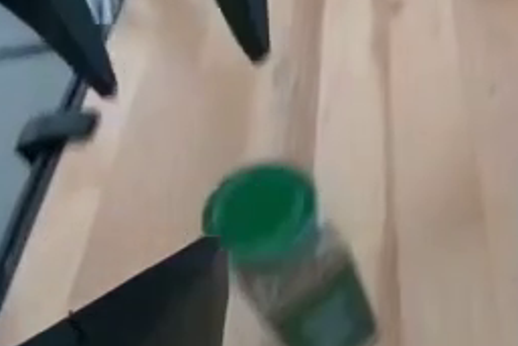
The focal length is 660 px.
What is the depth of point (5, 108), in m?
2.02
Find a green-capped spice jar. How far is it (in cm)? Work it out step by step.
Location: (288, 253)
Edge pixels: (249, 297), (341, 239)
Size in the image = sqrt((341 - 249)^2 + (297 - 239)^2) = 109 px
Real size ≈ 4.1 cm
Depth = focal length * real size / size in the image = 660 * 4.1 / 109 = 24.8 cm
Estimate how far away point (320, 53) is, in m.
0.46
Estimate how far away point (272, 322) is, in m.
0.25
